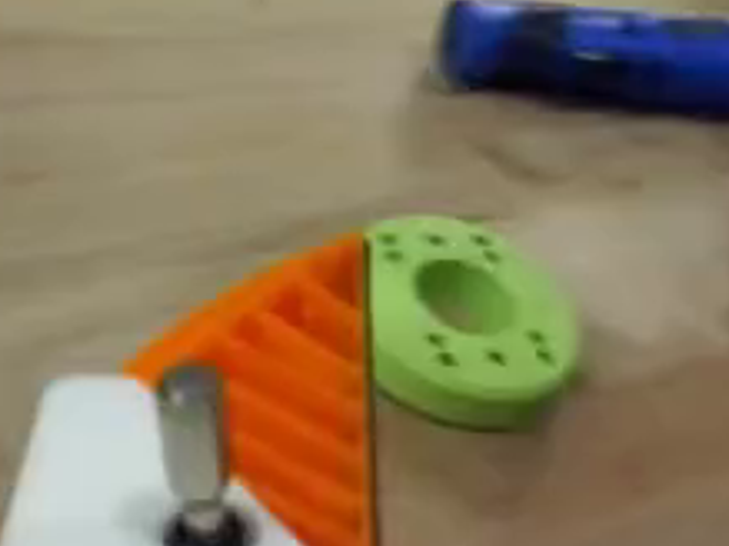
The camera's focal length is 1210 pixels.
Q1. which of the point at column 580, row 31 and the point at column 124, row 297 does the camera see from farther away
A1. The point at column 580, row 31

Q2. farther from camera: the point at column 724, row 74 or the point at column 114, row 48?
A2. The point at column 724, row 74

Q3. distance from camera to the point at column 148, row 108?
A3. Roughly 48.1 cm

Q4. How far back from the lens is the point at column 131, row 161?
A4. Roughly 45.2 cm

Q5. How much distance separates the camera from the point at column 654, row 297?
A5. Roughly 49.2 cm

